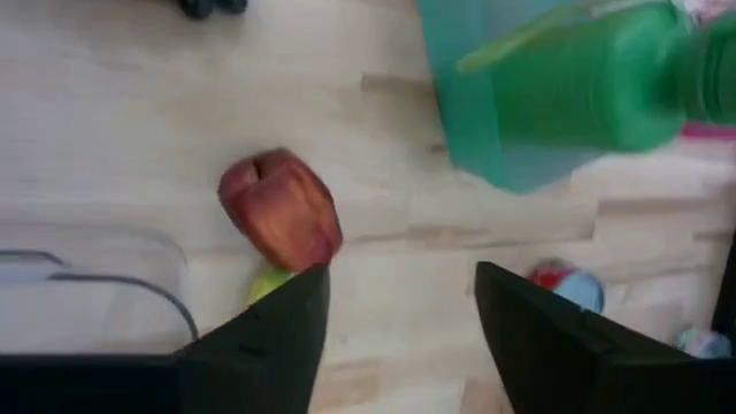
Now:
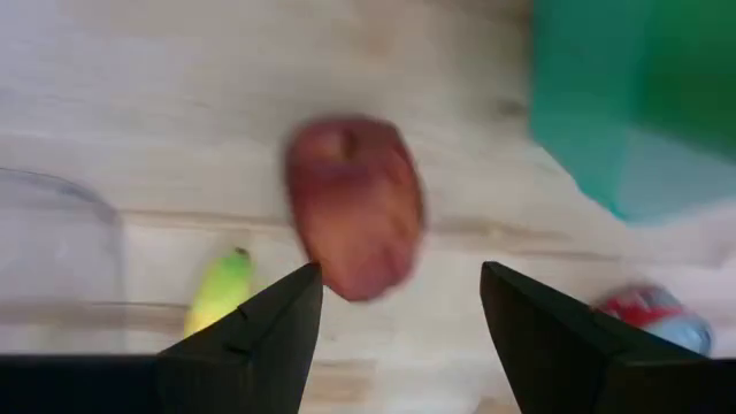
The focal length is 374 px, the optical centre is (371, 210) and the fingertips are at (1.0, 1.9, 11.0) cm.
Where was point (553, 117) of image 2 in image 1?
[463, 146]
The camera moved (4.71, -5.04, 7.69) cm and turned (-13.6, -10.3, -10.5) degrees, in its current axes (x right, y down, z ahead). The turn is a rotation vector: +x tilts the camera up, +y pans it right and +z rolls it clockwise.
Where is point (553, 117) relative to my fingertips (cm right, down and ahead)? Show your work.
Same point in image 1: (463, 146)
Lens distortion: small
With the camera's turn undone = (463, 146) rotated by (13.6, 10.3, 10.5) degrees = (569, 69)
Disparity in y = 69 - 117 = -48 px
Pixels from centre = 69 - 210 = -141 px
Depth = (focal length * move down - pixels from centre * move ahead) / disparity = (374 * (-5.04) - (-141) * 7.69) / (-48) = (-1884.96 - (-1084.29)) / (-48) = -800.67 / (-48) = 16.7 cm
Right of the camera = (x - centre x) * depth / focal length = (553 - 371) * 16.7 / 374 = 8.1 cm
Down from the camera = (y - centre y) * depth / focal length = (117 - 210) * 16.7 / 374 = -4.2 cm
Offset = (right, down, depth) - fingertips = (8.1, -4.2, 16.7) - (1.0, 1.9, 11.0) = (7.1, -6.1, 5.7) cm
Between the fingers? no
